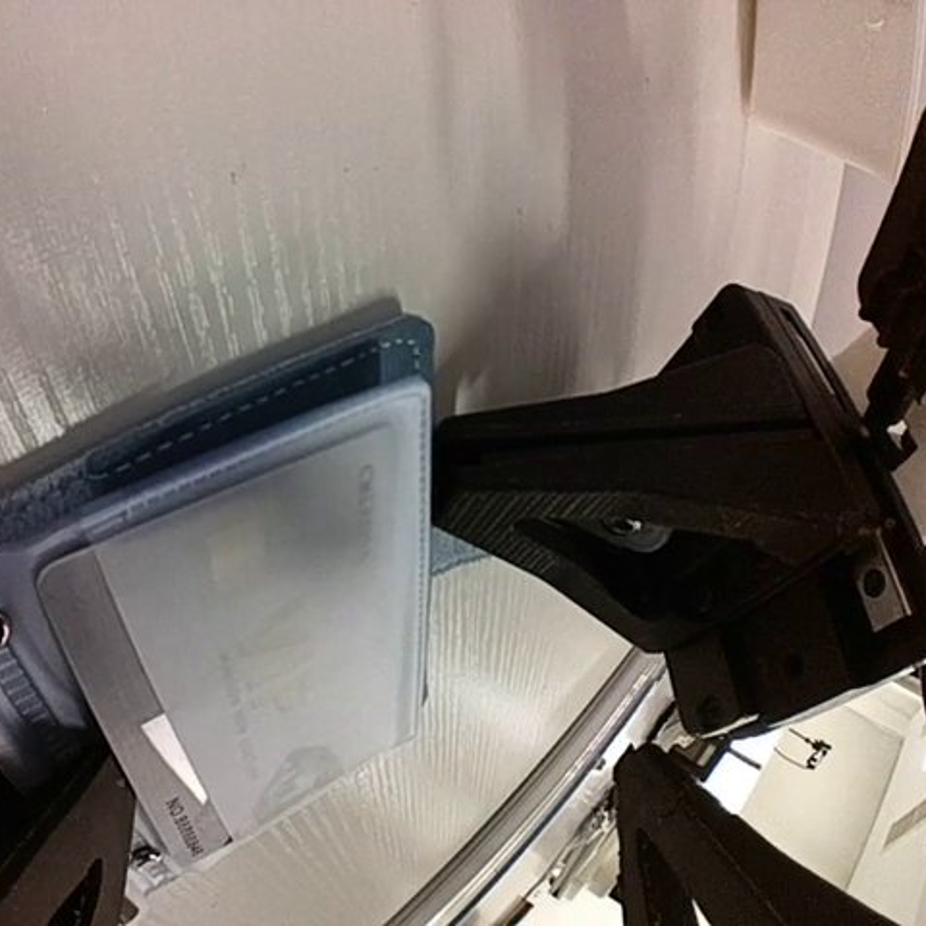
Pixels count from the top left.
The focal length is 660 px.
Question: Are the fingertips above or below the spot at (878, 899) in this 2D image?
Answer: Above.

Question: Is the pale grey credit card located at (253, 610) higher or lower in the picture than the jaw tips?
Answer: Higher.

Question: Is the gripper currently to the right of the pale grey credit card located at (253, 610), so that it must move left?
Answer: Yes.

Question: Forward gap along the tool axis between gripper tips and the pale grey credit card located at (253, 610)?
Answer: ~1.6 centimeters.

